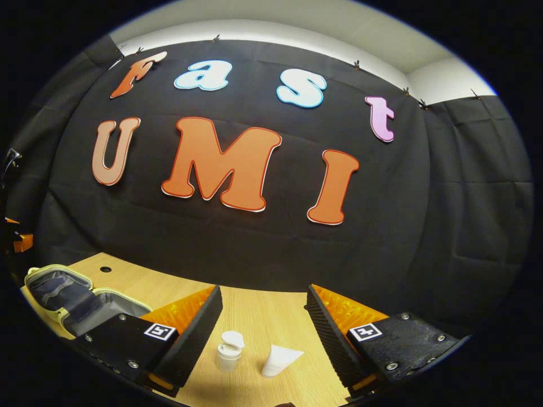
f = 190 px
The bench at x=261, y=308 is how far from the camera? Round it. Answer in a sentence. Judging by eye, the bench at x=261, y=308 is 55 cm from the camera.
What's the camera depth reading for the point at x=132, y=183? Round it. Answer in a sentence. The image puts the point at x=132, y=183 at a depth of 51 cm.
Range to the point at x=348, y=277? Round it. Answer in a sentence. The distance from the camera to the point at x=348, y=277 is 72 cm.
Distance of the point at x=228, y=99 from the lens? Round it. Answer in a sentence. In camera coordinates, the point at x=228, y=99 has a depth of 55 cm.
